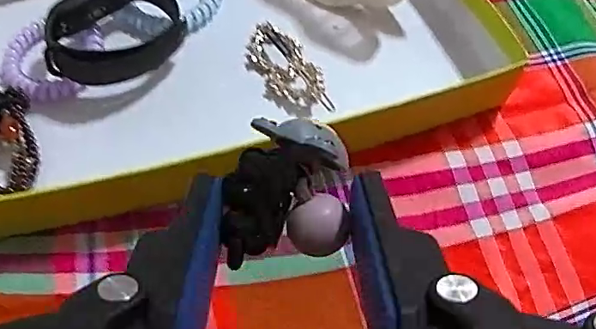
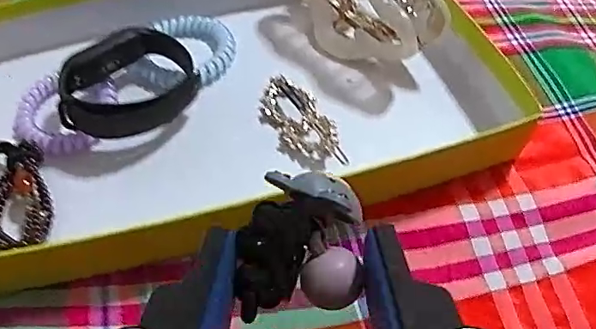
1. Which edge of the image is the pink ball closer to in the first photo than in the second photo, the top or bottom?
top
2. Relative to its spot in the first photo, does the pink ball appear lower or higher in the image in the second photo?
lower
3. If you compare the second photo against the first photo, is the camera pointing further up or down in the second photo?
up
